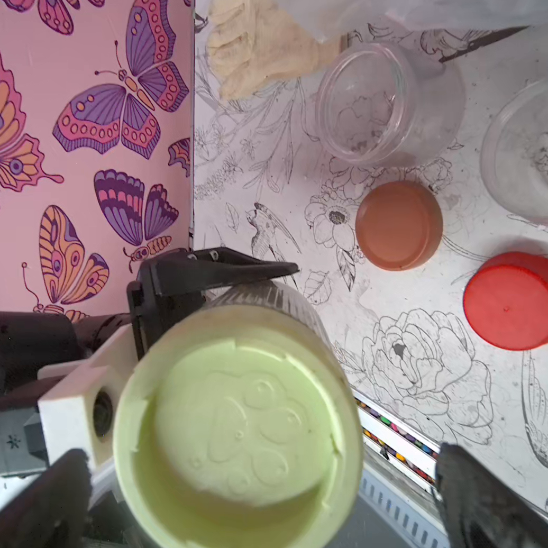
[request] If a hook dragged the emptied jar @ (392, 95) horizontally until it reached the nearer side edge of the picture, would it move left or right?
[reply] right
[request] The emptied jar @ (392, 95) lands on which side, right or left, if the image is flipped top-to-bottom?
[reply] right
[request] Moving the brown lid @ (399, 218) and the pale green lid @ (240, 441) only sideways so that one eclipses the other as seen from the camera, which gets eclipsed, the brown lid @ (399, 218) or the pale green lid @ (240, 441)?
[reply] the brown lid
[request] If I tell you to grab whichever is farther left in the image, which do you take, the red lid @ (519, 293) or the pale green lid @ (240, 441)?
[reply] the pale green lid
[request] Suppose the picture is mirrored top-to-bottom. Is the brown lid @ (399, 218) then to the right or left of the pale green lid @ (240, 441)?
[reply] right
[request] Should someone push the brown lid @ (399, 218) rightward, as the camera sees it, to bring it within the gripper's reach?
[reply] no
